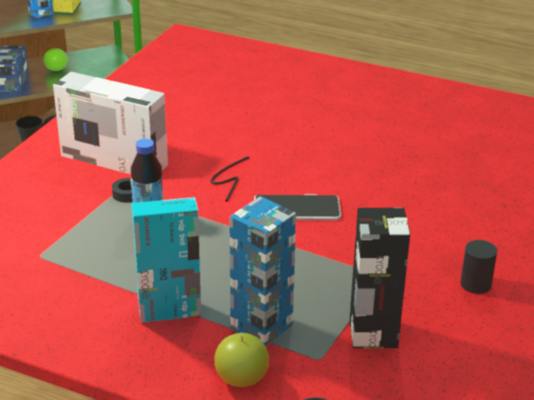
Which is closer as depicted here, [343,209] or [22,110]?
[343,209]

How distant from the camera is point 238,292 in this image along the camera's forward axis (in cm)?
156.8

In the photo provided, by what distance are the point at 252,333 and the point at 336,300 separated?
0.167 metres

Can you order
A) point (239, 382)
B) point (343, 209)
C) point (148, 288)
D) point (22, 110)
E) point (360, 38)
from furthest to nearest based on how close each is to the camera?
point (360, 38), point (22, 110), point (343, 209), point (148, 288), point (239, 382)

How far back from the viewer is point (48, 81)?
9.997 feet

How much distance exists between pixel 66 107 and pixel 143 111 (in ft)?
0.559

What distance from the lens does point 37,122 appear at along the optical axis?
3115mm

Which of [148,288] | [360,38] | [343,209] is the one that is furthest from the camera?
[360,38]

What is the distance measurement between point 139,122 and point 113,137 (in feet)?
0.244

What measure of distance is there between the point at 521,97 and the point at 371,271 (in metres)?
0.915

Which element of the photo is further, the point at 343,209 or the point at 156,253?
the point at 343,209

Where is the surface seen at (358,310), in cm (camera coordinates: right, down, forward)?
(13.4, 16.2, 154.6)

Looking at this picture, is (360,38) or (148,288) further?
(360,38)

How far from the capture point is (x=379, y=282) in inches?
59.73

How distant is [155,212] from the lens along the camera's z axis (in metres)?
1.529

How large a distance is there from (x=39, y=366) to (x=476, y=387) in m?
0.637

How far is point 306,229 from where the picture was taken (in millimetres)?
1846

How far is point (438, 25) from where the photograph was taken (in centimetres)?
439.7

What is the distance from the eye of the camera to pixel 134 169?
1.780 meters

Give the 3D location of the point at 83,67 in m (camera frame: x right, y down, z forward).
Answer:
(-0.543, -0.390, 3.120)

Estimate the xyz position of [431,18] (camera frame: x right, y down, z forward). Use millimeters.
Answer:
(694, -765, 4452)

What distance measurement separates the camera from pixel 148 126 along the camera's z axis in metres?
1.909

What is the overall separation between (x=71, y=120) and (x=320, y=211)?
0.503m
